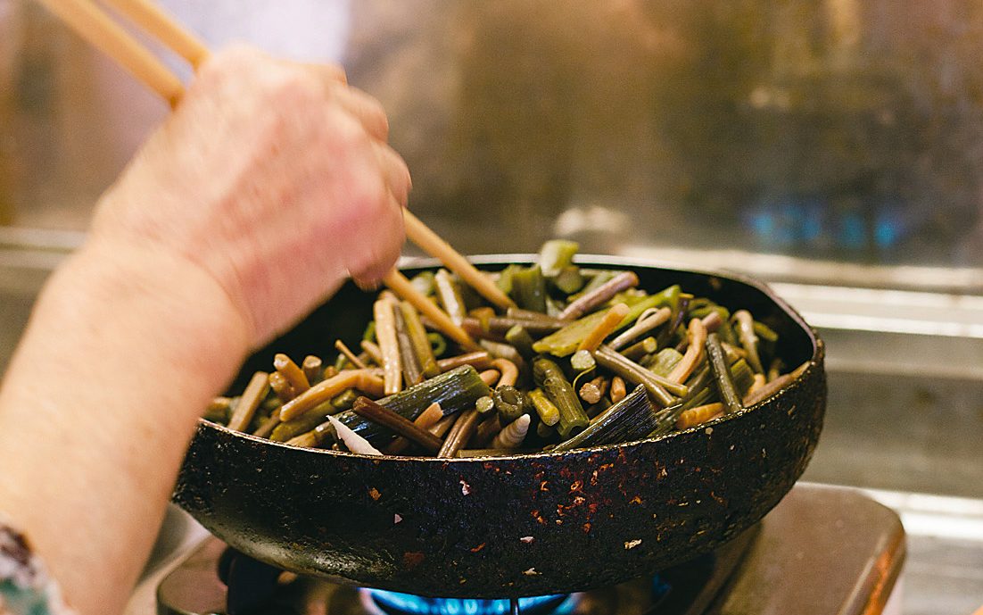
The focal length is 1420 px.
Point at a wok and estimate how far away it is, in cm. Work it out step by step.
Location: (508, 492)
Edge pixels: (189, 511), (813, 448)
Span in pixels = √((813 − 189)² + (511 − 448)²) = 627 px
True span ≈ 23.3 cm
Distance from the camera = focal length × true span / span in pixels = 1420 × 23.3 / 627 = 52.8 cm
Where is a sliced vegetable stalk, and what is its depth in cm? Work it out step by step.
Location: (420, 399)
Edge pixels: (351, 428), (481, 378)
Span in pixels = √((481 − 351)² + (428 − 378)²) = 139 px
True span ≈ 5.8 cm
Distance from the camera = focal length × true span / span in pixels = 1420 × 5.8 / 139 = 59.3 cm
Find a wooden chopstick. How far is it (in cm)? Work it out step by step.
Location: (453, 260)
Edge pixels: (403, 218), (509, 307)
Span in pixels = √((509 − 403)² + (307 − 218)²) = 138 px
True span ≈ 6.4 cm
Distance from the camera = focal length × true span / span in pixels = 1420 × 6.4 / 138 = 65.9 cm
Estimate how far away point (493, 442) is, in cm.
58.8
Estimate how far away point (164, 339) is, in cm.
43.4
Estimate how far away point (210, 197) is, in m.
0.446
